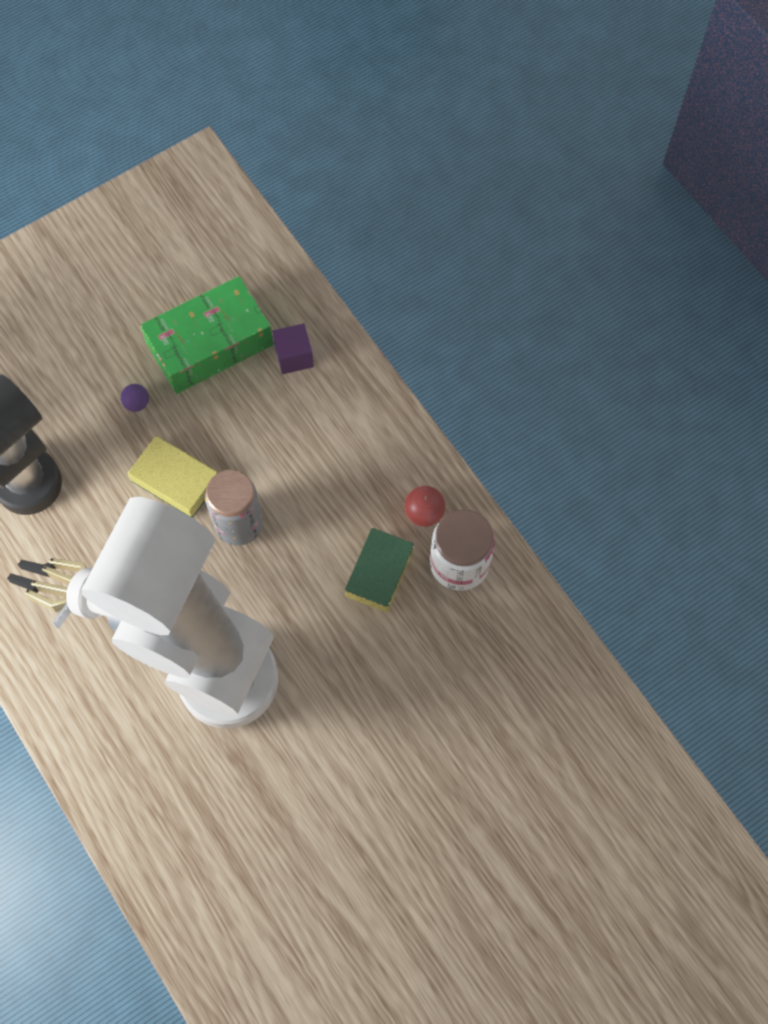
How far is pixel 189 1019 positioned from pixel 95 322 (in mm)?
1035

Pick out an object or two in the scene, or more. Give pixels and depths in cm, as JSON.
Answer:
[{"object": "ball", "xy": [134, 397], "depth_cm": 198.9}]

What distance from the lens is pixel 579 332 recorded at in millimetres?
2979

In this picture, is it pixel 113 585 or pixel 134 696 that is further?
pixel 134 696

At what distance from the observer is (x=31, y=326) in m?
2.078

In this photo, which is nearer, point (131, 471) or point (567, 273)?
point (131, 471)

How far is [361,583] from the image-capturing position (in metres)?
1.893

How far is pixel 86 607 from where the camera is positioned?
1704mm

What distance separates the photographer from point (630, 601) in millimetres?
2754

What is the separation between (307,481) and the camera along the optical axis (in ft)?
6.513

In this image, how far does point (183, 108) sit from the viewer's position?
3195 millimetres

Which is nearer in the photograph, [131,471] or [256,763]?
[256,763]

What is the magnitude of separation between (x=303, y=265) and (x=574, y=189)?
47.41 inches

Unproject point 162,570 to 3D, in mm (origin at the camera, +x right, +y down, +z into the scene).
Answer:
(-235, 62, 1418)

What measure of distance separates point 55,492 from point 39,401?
165 millimetres

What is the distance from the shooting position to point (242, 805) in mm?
1814

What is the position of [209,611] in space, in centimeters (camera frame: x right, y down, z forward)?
(-20.5, 11.7, 156.6)

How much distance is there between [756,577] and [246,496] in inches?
53.24
